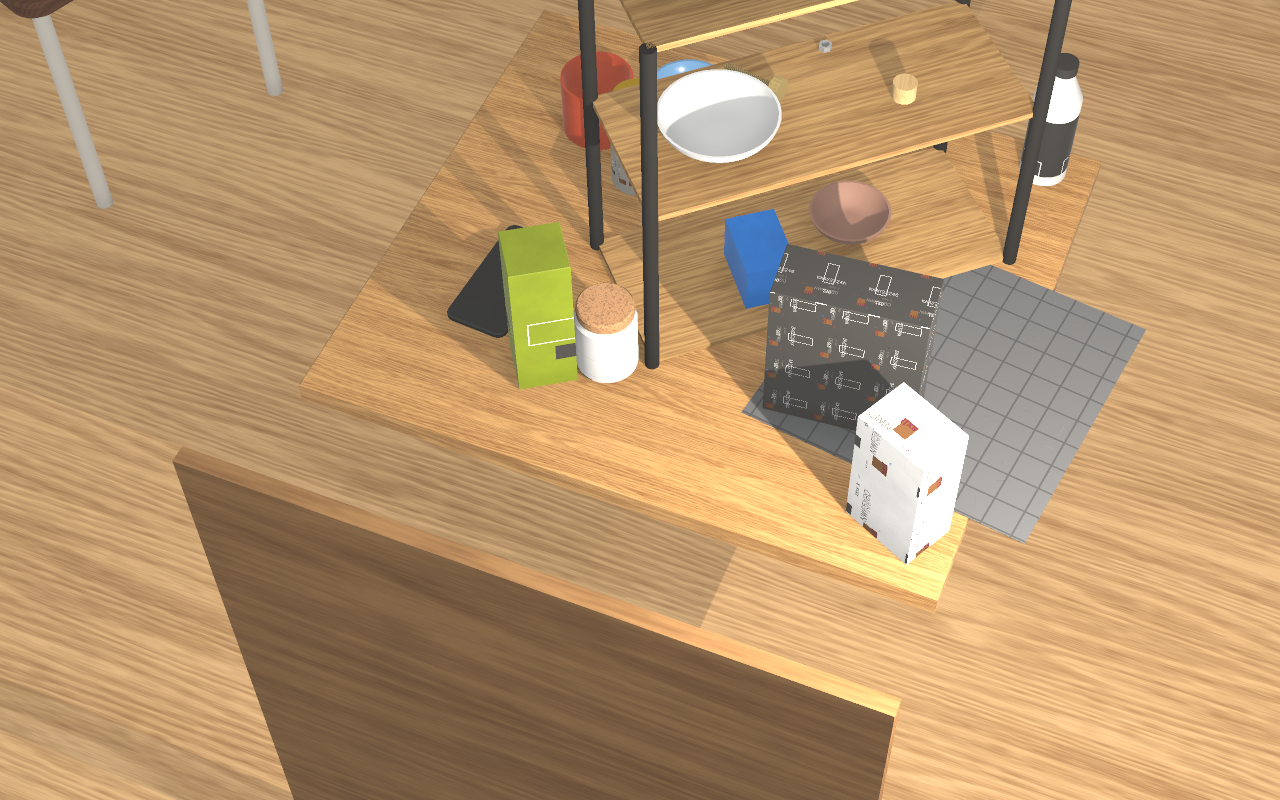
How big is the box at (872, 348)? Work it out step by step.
Physical span ≈ 17.0 cm
Edges: (768, 325), (929, 361)
Span in the image = √((929 - 768)² + (361 - 325)²) = 165 px
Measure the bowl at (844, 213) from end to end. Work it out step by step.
Physical span ≈ 9.5 cm
Edges: (809, 213), (890, 213)
Span in the image = 890 - 809 = 81 px
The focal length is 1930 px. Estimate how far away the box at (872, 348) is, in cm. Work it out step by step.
Distance from the camera = focal length × physical span / span in the image = 1930 × 17.0 / 165 = 198.8 cm
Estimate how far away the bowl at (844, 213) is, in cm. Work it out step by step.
Distance from the camera = focal length × physical span / span in the image = 1930 × 9.5 / 81 = 226.4 cm
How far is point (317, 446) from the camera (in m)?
3.012
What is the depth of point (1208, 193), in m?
3.310
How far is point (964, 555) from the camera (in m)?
2.875
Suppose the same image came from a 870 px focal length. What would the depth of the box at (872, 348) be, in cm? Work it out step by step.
Distance from the camera = focal length × physical span / span in the image = 870 × 17.0 / 165 = 89.6 cm
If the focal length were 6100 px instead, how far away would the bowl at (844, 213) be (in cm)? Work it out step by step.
Distance from the camera = focal length × physical span / span in the image = 6100 × 9.5 / 81 = 715.4 cm
